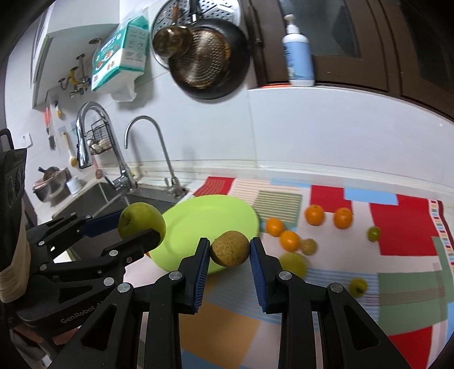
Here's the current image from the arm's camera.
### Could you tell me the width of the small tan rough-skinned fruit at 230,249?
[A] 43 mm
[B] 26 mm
B

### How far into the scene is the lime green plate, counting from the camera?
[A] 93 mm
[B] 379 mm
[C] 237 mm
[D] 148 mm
B

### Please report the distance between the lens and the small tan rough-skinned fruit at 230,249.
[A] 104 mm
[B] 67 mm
A

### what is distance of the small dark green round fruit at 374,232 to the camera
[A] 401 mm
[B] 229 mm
B

